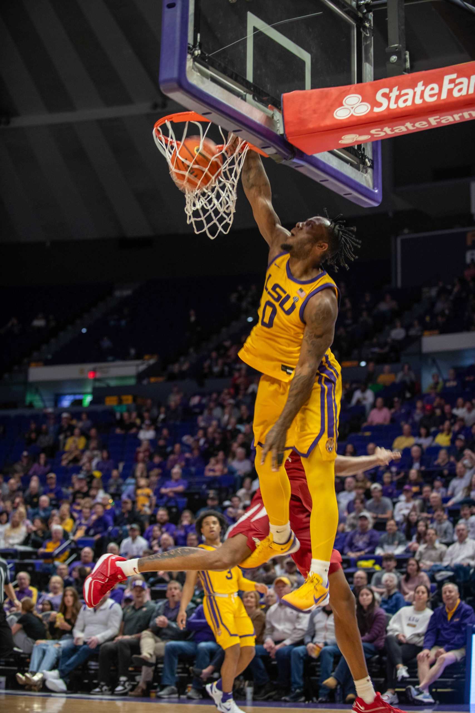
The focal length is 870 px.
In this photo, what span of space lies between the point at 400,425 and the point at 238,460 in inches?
126

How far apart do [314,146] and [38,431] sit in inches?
703

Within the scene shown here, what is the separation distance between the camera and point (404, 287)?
24719 millimetres

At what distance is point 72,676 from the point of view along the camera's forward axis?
11.0m

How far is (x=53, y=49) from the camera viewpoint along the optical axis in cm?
2152

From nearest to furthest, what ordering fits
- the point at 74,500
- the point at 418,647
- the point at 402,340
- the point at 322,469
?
1. the point at 322,469
2. the point at 418,647
3. the point at 74,500
4. the point at 402,340

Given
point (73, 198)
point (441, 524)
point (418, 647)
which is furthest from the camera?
point (73, 198)

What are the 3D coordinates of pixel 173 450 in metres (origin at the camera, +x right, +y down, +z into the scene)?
(-1.39, 2.04, 18.83)

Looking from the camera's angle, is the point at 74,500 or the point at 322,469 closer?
the point at 322,469

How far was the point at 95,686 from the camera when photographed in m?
11.1

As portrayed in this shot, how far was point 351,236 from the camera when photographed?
5.57 m

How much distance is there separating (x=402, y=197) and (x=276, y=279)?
18.9m

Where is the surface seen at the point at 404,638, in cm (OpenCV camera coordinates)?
(185, 312, 957)

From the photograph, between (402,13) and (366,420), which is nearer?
(402,13)

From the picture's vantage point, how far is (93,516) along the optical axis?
50.1 feet

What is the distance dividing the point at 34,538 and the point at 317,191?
13320 mm

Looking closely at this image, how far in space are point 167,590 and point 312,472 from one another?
20.6 feet

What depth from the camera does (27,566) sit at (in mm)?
14188

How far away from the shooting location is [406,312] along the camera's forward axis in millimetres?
23266

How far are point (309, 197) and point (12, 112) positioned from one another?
27.7 ft

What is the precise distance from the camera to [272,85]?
5.41 m

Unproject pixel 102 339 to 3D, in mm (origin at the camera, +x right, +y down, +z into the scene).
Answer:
(-4343, -551, 27859)

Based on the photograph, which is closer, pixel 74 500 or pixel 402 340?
pixel 74 500
